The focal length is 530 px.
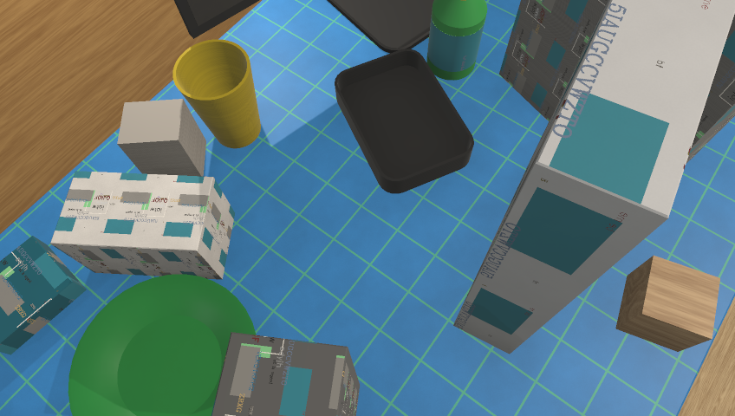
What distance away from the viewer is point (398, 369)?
47.6cm

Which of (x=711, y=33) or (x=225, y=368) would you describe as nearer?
(x=711, y=33)

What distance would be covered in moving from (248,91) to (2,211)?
59.2cm

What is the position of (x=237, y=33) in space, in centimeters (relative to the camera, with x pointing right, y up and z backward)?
(-16.1, 21.7, -65.6)

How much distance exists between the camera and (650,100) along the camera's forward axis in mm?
235

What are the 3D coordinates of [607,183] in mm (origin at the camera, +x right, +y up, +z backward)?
(99, 10, -218)

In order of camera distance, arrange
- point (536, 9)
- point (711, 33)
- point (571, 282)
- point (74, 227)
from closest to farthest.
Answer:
1. point (711, 33)
2. point (571, 282)
3. point (74, 227)
4. point (536, 9)

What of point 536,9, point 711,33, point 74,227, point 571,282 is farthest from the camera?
point 536,9

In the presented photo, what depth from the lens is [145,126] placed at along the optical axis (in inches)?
19.94

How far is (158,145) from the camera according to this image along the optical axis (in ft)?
1.656

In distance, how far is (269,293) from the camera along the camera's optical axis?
51.0 centimetres

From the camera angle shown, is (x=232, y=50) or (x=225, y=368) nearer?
(x=225, y=368)

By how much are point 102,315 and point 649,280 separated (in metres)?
0.488

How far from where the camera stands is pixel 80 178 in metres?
0.480

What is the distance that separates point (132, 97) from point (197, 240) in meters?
0.607

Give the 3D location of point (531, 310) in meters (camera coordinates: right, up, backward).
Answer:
(0.113, -0.071, -0.364)

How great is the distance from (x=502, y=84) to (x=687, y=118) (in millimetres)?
394

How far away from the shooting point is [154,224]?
458mm

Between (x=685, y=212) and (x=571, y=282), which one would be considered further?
(x=685, y=212)

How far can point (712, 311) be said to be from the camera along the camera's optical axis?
0.435 metres

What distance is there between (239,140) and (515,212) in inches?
14.84

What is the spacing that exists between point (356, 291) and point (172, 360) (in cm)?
17.9

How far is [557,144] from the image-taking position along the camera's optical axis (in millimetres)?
227
